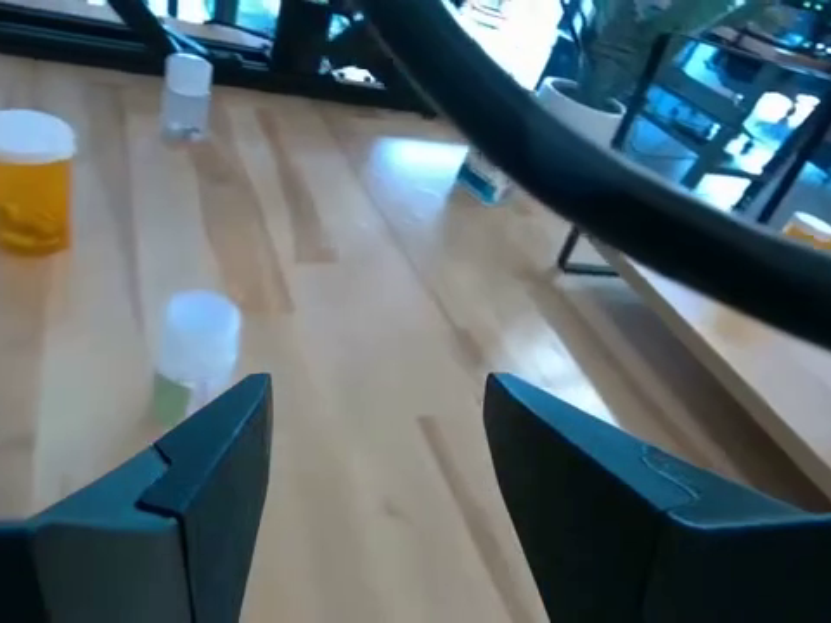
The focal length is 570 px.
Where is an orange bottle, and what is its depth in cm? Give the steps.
Position in the image: (26, 179)
Endpoints: (23, 109), (23, 253)
Apparent size = 253 - 109 = 144 px
True size ≈ 7.7 cm
Depth = focal length * true size / apparent size = 570 * 7.7 / 144 = 30.5 cm
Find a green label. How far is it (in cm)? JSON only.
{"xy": [172, 398], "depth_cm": 24.2}
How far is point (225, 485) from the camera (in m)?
0.071
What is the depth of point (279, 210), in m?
0.424
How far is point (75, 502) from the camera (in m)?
0.060
